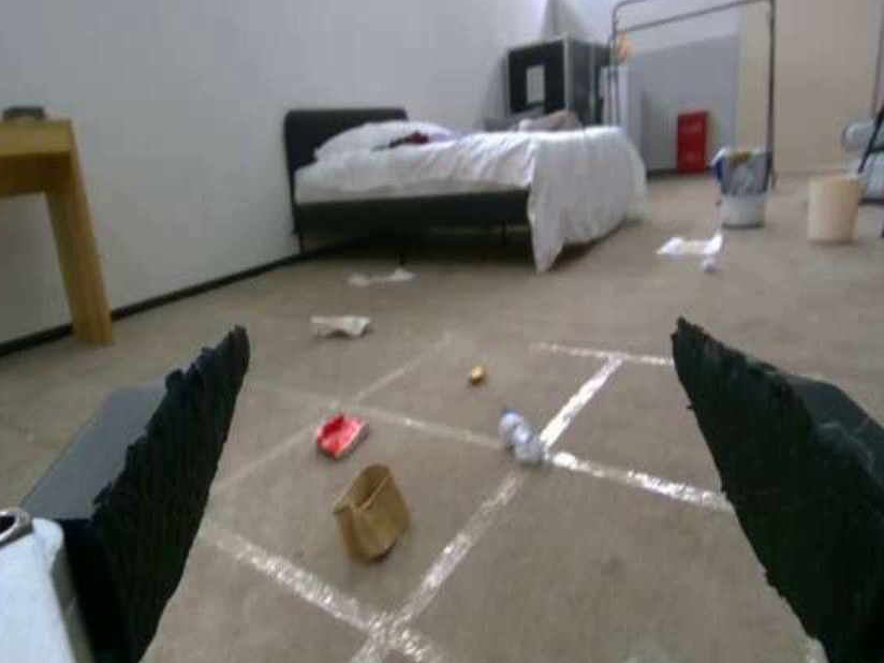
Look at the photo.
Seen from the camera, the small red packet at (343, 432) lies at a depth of 4 ft.
